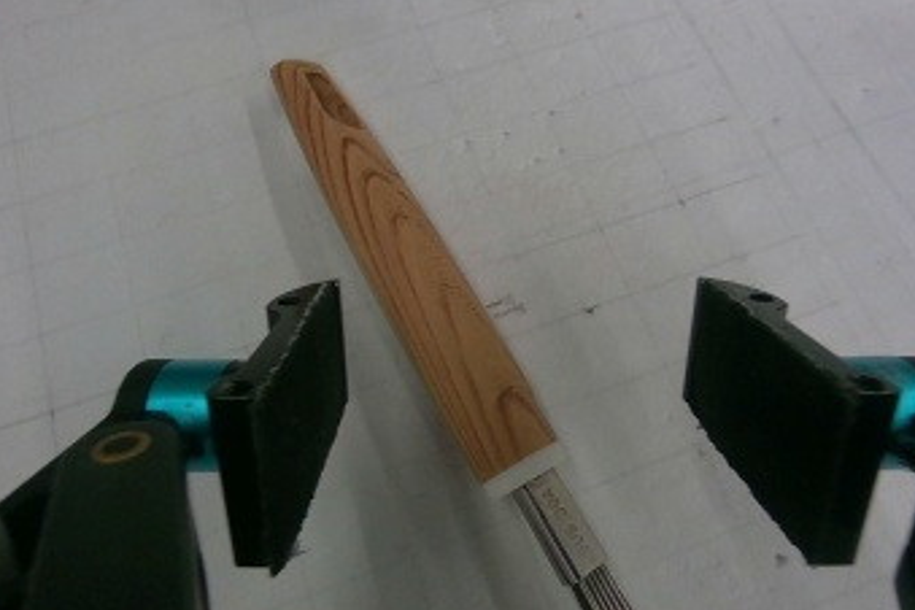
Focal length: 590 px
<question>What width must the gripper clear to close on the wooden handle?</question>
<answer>1.8 centimeters</answer>
